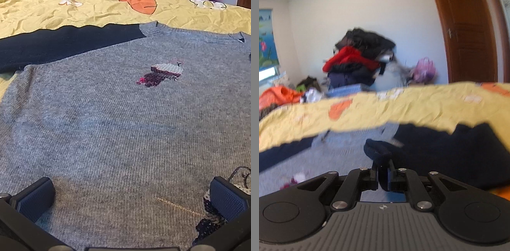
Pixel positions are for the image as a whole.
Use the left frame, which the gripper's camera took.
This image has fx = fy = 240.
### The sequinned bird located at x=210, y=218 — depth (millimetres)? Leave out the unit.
130

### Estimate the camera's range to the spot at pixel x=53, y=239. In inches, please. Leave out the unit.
2.6

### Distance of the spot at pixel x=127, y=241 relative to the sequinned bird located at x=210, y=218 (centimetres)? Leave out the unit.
5.0

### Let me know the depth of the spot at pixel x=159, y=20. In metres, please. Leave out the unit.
0.425

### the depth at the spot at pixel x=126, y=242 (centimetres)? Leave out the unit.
11.9

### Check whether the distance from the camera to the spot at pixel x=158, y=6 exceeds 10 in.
yes

